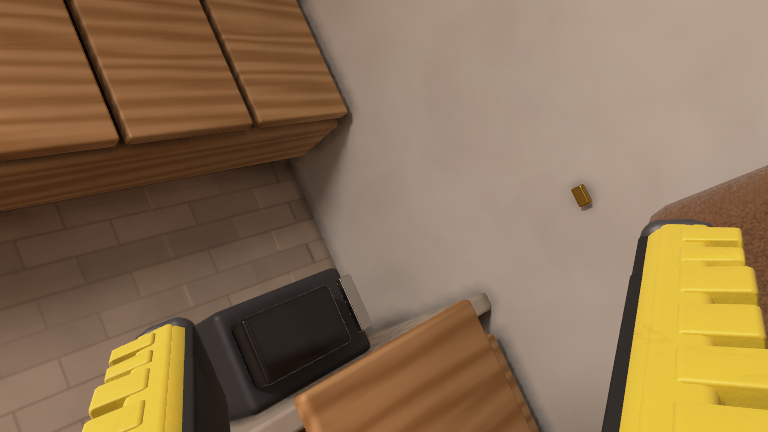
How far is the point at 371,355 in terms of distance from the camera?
78.2cm

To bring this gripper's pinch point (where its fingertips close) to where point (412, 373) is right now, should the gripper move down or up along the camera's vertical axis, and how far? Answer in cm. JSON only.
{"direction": "down", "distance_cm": 20.5}

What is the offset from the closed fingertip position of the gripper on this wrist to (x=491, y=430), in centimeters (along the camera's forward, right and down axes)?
(73.1, 16.1, 31.0)

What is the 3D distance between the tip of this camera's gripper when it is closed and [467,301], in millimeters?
832

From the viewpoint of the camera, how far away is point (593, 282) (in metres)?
1.366

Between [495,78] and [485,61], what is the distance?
5.3 cm

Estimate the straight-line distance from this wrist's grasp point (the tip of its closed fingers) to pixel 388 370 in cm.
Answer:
67.7

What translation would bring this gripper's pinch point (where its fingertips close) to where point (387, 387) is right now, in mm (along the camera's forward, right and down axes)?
(636, -3, 213)

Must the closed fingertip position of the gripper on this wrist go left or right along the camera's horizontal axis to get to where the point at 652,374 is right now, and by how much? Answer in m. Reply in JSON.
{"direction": "right", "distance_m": 0.031}

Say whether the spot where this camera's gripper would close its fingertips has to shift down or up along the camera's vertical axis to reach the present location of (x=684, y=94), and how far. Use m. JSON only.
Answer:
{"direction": "up", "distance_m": 0.277}

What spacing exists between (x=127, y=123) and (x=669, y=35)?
46.90 inches

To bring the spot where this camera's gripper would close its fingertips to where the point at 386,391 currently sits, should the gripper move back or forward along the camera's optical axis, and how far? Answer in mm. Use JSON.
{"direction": "forward", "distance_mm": 633}

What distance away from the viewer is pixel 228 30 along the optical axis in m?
1.567

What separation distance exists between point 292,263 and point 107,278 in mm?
591

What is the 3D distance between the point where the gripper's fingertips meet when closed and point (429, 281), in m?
1.606

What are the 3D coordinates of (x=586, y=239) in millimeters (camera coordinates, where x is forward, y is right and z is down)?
(1354, 495, 57)

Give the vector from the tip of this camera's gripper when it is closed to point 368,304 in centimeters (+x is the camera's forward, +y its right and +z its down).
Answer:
(180.6, -6.2, 28.4)

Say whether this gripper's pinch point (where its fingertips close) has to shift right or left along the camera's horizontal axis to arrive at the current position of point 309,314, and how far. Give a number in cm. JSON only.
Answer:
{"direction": "left", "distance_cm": 17.9}

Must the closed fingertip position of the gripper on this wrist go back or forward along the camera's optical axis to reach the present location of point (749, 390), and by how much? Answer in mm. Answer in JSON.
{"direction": "back", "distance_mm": 66}

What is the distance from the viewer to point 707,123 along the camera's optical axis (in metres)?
1.127
